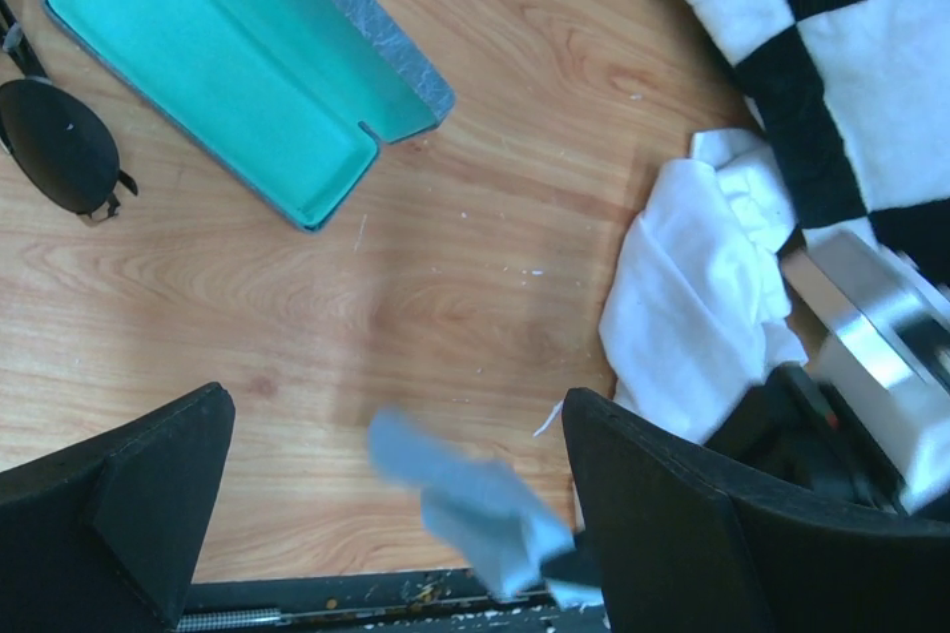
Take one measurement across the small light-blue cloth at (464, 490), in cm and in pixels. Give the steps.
Actual size ≈ 4.9 cm
Endpoints: (427, 528), (495, 460)
Apparent size = √((495 - 427)² + (528 - 460)²) = 96 px
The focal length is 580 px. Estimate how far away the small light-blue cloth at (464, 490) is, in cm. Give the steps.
Depth = focal length · actual size / apparent size = 580 · 4.9 / 96 = 29.6 cm
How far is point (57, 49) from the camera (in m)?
0.263
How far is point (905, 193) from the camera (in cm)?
38.3
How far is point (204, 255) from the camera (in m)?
0.302
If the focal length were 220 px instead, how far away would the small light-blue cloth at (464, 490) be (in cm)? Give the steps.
Depth = focal length · actual size / apparent size = 220 · 4.9 / 96 = 11.2 cm
